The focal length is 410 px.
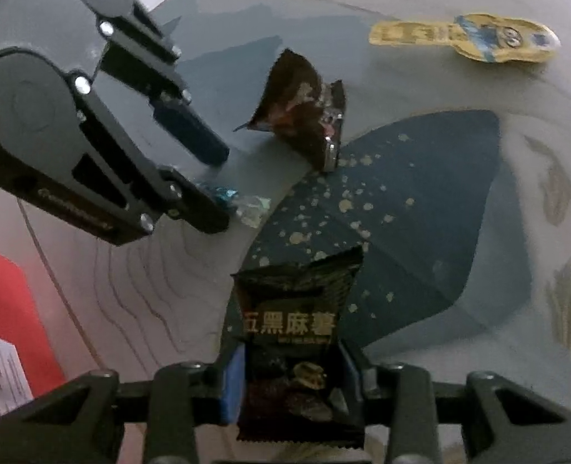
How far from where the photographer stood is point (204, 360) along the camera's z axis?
0.191m

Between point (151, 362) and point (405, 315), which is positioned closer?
point (405, 315)

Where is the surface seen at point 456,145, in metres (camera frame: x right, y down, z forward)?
(0.088, -0.045, 0.198)

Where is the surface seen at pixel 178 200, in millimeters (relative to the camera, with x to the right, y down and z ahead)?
(-47, -14, 176)

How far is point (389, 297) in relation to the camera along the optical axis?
176mm

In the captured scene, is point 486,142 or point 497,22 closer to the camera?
point 486,142

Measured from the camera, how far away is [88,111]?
0.135m

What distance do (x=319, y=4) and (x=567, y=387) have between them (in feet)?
0.997

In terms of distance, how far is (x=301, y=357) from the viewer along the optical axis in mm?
129

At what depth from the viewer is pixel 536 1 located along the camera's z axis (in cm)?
22.6

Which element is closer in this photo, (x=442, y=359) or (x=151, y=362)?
(x=442, y=359)

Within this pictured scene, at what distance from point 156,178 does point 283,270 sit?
6.8 cm

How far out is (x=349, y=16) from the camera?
0.893ft

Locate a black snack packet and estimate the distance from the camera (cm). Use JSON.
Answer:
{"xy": [297, 351], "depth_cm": 13.0}

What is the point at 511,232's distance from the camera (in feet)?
0.553

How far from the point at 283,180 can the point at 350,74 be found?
8.4 centimetres

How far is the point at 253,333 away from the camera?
5.25 inches

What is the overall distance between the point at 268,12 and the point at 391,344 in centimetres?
27.5
